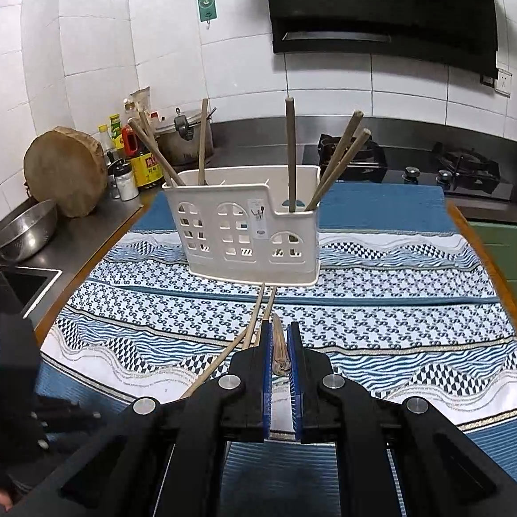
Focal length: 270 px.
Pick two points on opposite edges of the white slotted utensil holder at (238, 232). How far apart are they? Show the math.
True size ~ 15.6 cm
Edges: (240, 167), (241, 282)
Apparent size = sqrt((241 - 240)**2 + (282 - 167)**2) = 115 px
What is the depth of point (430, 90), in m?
0.80
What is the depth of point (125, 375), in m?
0.27
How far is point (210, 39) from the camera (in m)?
0.80
